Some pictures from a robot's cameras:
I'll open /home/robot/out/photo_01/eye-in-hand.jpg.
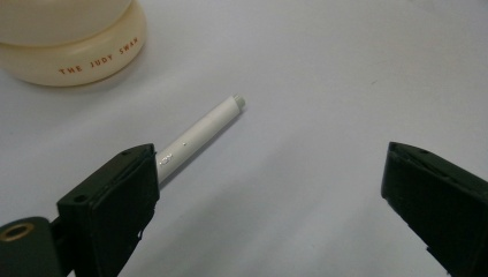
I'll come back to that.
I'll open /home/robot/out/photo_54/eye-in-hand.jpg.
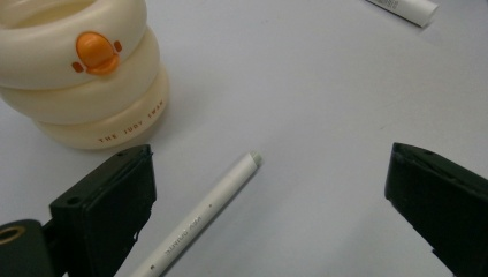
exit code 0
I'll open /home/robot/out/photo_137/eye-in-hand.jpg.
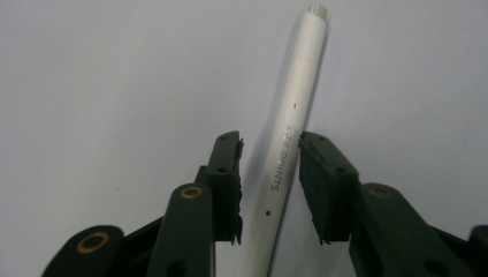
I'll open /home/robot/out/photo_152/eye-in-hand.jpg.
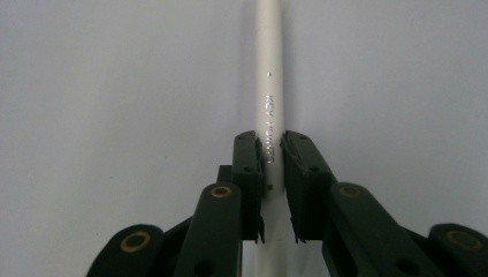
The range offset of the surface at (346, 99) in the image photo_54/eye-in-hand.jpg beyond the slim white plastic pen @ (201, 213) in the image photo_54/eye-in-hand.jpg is 2.7 in.
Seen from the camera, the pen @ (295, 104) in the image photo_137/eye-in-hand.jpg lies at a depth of 4.4 in.
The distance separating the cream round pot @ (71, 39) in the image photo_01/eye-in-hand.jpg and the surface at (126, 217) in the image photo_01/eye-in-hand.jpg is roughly 4.9 in.
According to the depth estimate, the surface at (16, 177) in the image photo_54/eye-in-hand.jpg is 7.1 in from the camera.
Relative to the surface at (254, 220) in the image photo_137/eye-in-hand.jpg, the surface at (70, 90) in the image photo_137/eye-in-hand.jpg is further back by 2.1 in.
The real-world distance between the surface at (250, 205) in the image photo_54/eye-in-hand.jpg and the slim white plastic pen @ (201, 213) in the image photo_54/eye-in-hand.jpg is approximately 1.4 in.
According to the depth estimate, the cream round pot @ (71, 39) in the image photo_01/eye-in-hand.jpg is 5.6 in from the camera.
